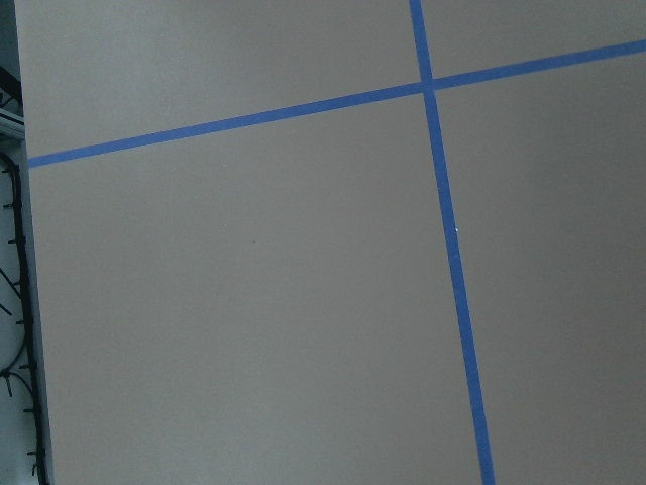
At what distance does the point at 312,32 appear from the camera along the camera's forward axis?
0.43 m

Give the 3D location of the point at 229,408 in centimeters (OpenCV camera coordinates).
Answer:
(-8.5, 14.9, 42.4)

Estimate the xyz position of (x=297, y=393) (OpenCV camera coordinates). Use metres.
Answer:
(-0.023, 0.132, 0.415)

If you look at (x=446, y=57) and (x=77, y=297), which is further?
(x=77, y=297)

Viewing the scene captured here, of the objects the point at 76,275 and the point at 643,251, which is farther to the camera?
the point at 76,275

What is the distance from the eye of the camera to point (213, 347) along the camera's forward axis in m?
0.43

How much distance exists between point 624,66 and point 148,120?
16.60 inches

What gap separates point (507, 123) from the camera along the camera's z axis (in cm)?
39.7

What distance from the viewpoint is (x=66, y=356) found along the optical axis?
45.2 cm

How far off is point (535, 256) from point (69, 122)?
0.45 metres

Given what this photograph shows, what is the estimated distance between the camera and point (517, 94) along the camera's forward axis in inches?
15.61

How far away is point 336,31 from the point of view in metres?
0.42

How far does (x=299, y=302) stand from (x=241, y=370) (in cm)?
8.1

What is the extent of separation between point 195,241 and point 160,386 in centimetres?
13.8

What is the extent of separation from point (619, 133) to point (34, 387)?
1411 mm

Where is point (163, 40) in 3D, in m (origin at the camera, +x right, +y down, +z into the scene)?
(-0.154, -0.196, 0.452)

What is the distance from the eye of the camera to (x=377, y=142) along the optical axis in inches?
16.29

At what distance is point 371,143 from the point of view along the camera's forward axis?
414 mm

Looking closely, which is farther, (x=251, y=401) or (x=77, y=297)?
(x=77, y=297)

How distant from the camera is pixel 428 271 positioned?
401 millimetres

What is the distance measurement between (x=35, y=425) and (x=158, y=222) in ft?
3.67
